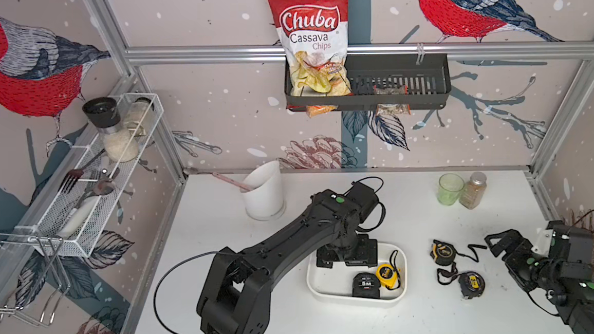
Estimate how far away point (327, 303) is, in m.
0.930
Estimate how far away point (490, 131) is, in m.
1.203
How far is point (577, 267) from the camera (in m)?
0.629
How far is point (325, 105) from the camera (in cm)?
91.5
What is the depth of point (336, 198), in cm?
67.3
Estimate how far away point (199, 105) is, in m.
1.098
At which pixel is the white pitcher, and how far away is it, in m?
(265, 201), 1.044 m
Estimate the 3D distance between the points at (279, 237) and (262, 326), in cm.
13.1
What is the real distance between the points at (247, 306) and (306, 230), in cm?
15.1
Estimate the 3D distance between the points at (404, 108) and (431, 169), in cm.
38.7
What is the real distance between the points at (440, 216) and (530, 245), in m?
0.392
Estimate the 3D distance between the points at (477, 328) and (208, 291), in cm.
66.2
